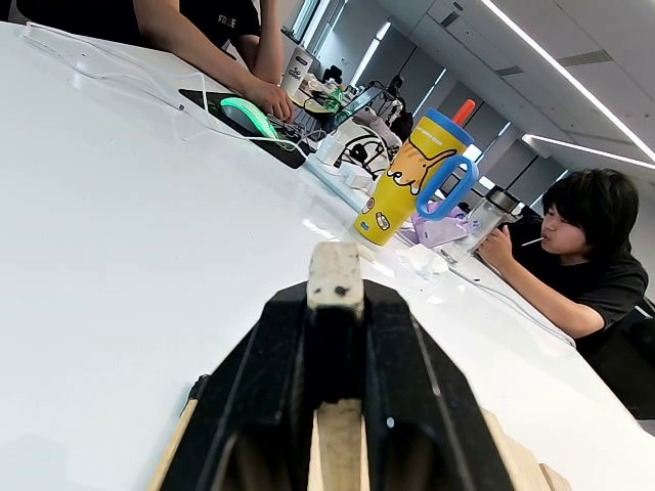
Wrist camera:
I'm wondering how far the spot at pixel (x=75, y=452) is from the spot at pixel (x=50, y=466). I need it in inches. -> 0.3
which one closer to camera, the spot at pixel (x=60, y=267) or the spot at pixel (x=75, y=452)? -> spot at pixel (x=75, y=452)
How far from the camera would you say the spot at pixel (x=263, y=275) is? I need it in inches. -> 11.1
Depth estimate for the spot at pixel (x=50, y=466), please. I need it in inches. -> 4.5
